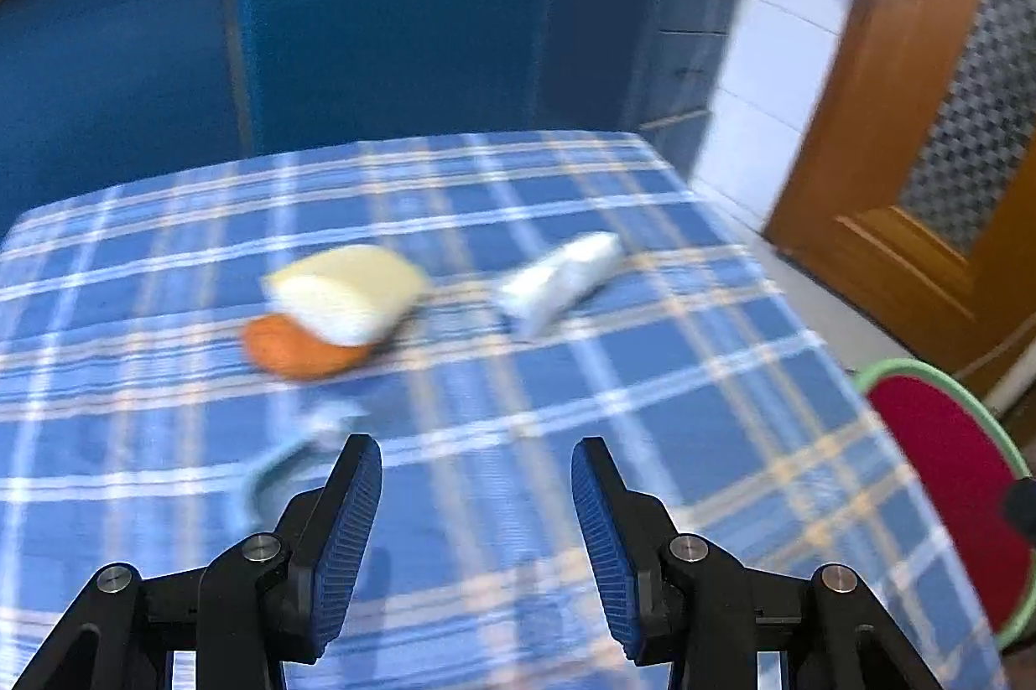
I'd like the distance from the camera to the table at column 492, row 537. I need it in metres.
Approximately 0.190m.
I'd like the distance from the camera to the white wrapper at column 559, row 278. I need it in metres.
Approximately 0.258m.
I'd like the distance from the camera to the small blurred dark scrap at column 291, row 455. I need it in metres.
Approximately 0.193m.
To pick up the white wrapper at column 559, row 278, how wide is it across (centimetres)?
About 3.2cm, judging by the image.
